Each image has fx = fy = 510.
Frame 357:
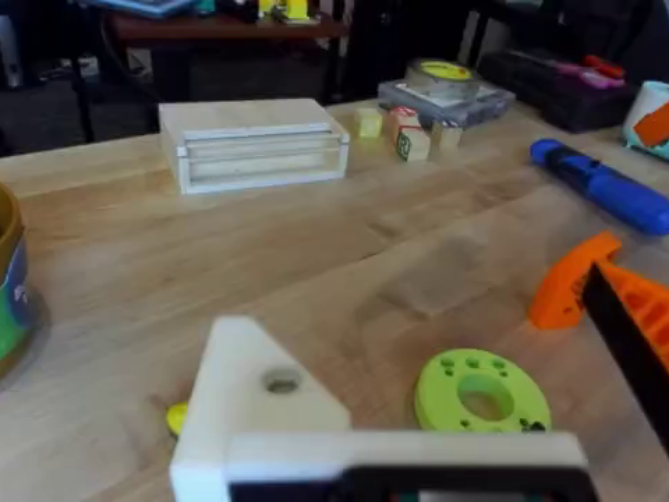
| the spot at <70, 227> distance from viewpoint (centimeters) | 46 |
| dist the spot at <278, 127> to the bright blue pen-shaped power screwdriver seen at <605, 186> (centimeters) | 38 |
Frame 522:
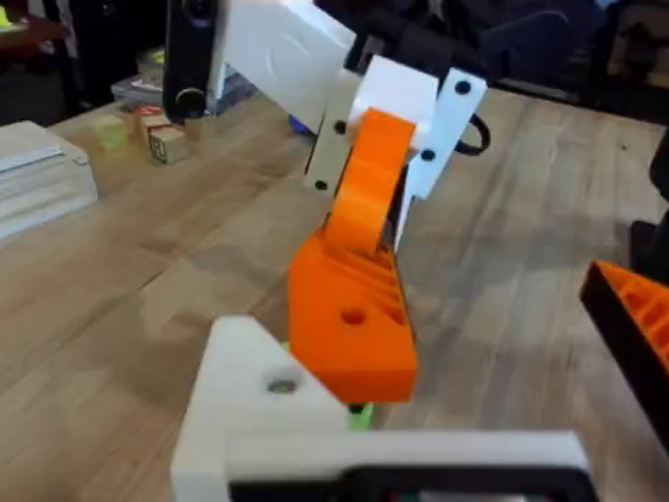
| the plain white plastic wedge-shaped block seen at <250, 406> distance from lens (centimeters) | 10 |
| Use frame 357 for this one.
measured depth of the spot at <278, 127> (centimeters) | 56 |
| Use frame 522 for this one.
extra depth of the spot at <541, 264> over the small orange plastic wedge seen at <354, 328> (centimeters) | 34 |
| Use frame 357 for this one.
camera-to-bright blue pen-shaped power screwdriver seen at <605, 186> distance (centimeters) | 59 |
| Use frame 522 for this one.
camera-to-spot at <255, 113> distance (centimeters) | 74 |
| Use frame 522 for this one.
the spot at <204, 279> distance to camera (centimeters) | 44 |
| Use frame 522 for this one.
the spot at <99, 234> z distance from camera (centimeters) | 48 |
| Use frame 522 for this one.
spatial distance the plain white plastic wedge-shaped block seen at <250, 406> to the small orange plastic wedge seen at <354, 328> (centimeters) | 5 |
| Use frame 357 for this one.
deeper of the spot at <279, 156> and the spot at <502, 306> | spot at <279, 156> |
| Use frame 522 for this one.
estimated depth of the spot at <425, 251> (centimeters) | 49 |
